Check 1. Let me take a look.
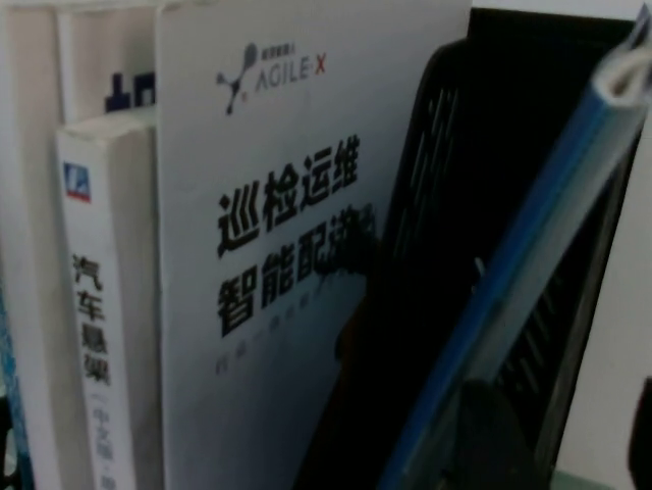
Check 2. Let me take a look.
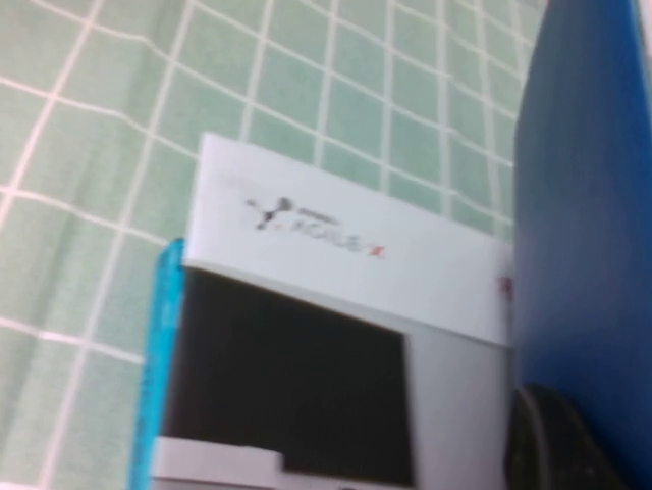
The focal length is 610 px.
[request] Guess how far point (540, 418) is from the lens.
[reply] About 9.5 centimetres.
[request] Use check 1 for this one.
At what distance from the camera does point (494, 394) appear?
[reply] About 10.5 centimetres.
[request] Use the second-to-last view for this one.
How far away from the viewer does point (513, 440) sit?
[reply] About 9.0 centimetres.
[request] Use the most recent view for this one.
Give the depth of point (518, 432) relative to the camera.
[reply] About 10.4 centimetres.
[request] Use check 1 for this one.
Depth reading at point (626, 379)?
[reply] About 37.5 centimetres.
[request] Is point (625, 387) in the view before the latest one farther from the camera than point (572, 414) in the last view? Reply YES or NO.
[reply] YES.
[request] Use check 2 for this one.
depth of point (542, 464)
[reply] About 8.5 centimetres.
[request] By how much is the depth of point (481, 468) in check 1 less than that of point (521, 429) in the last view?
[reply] 2.0 centimetres.
